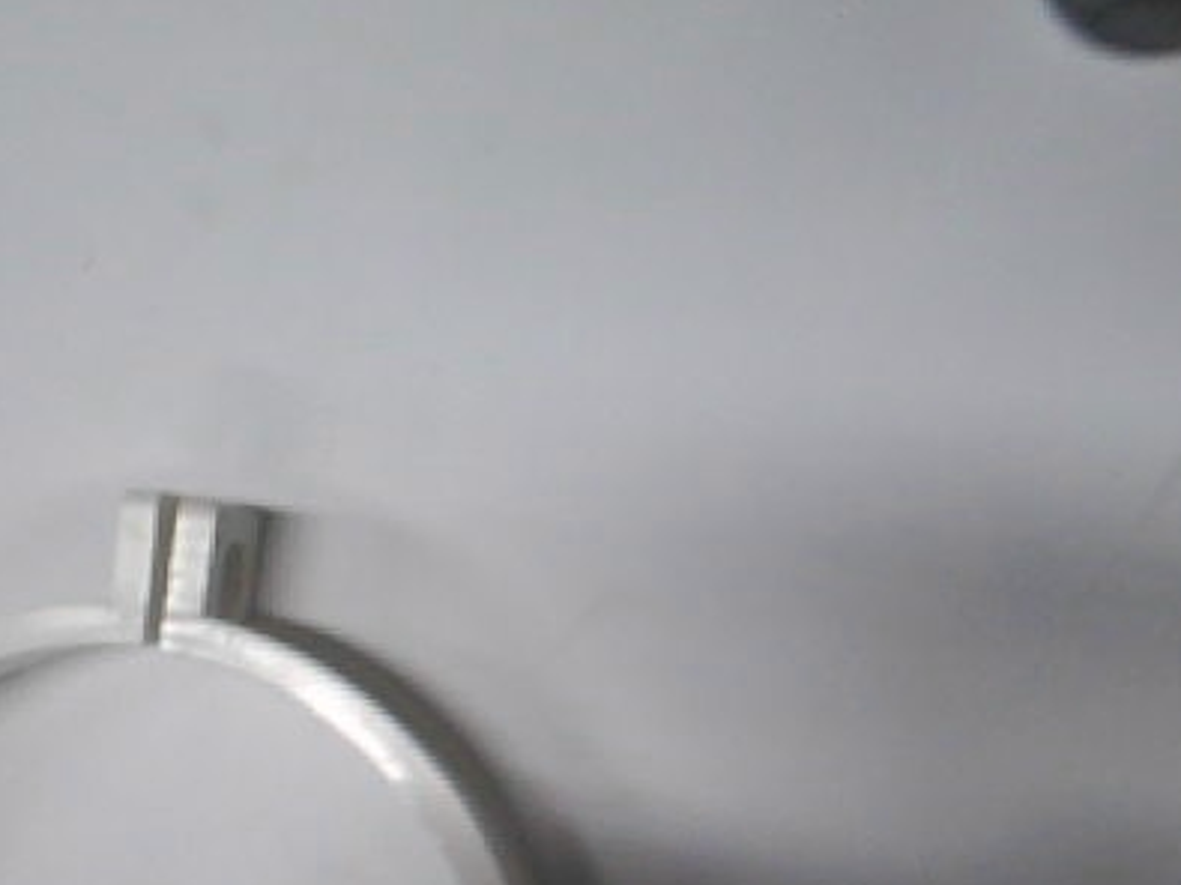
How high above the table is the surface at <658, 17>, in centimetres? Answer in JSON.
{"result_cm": 0.0}
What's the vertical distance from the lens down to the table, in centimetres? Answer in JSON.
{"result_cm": 20.7}
